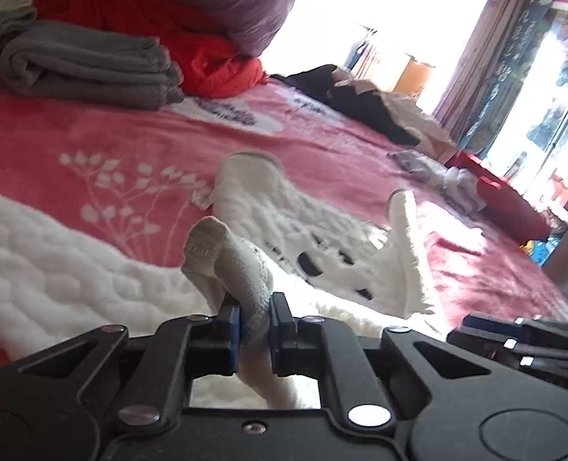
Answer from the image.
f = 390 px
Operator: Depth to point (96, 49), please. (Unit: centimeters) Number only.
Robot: 42.4
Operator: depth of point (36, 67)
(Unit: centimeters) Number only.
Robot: 34.1
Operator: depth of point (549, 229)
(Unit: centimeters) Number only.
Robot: 90.5
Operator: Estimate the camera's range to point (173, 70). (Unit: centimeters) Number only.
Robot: 48.9
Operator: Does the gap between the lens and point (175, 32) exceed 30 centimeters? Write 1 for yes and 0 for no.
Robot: 1
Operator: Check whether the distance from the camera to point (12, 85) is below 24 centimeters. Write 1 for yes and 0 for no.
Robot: 0
